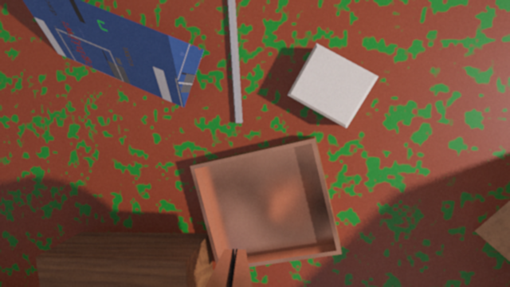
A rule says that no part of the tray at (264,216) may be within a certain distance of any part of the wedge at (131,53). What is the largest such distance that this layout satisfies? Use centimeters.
3.2 centimeters.
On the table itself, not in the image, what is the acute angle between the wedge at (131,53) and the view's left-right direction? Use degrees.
22°.
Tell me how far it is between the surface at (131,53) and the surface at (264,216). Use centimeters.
10.9 centimeters.
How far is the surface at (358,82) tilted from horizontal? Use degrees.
0°.
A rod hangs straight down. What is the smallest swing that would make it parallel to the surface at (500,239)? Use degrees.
26°.
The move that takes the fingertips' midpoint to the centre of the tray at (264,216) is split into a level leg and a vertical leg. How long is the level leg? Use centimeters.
1.7 centimeters.
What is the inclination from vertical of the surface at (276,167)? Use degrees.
90°.
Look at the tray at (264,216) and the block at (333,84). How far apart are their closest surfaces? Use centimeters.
1.2 centimeters.
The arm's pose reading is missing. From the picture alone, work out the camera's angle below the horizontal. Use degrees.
76°.
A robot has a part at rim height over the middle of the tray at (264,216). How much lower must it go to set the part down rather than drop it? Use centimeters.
0.9 centimeters.
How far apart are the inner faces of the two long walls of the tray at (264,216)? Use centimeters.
5.7 centimeters.
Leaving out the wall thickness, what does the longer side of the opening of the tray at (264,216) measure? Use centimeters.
6.4 centimeters.
